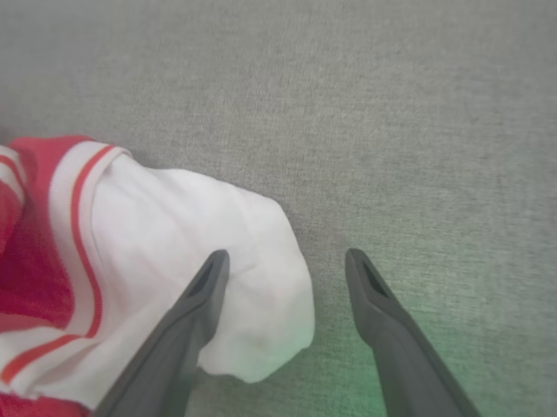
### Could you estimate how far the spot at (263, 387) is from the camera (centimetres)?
Estimated at 11.2 centimetres.

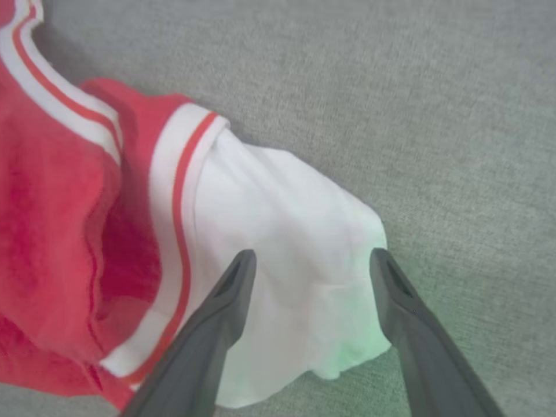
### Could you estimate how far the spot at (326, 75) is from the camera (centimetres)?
Estimated at 14.0 centimetres.

